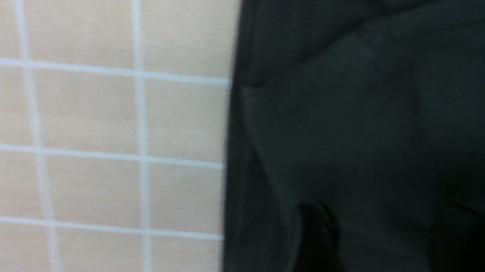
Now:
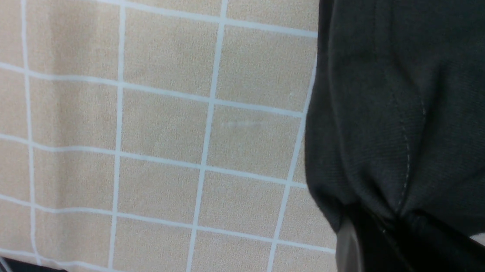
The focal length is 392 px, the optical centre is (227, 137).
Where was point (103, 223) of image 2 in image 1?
out of view
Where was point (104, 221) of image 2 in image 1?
out of view
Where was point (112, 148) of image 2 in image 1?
out of view
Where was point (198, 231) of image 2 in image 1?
out of view
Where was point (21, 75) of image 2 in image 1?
out of view
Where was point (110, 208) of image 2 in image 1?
out of view
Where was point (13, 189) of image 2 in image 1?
out of view
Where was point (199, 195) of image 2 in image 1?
out of view
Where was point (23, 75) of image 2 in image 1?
out of view
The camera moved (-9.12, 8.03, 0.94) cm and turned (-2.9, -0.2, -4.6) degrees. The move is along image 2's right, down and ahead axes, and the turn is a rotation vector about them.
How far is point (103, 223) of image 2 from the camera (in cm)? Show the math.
In image 1: out of view, so can't triangulate
Depth by eye ≈ 23.7 cm
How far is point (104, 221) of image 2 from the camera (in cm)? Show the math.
In image 1: out of view, so can't triangulate
Depth by eye ≈ 23.6 cm
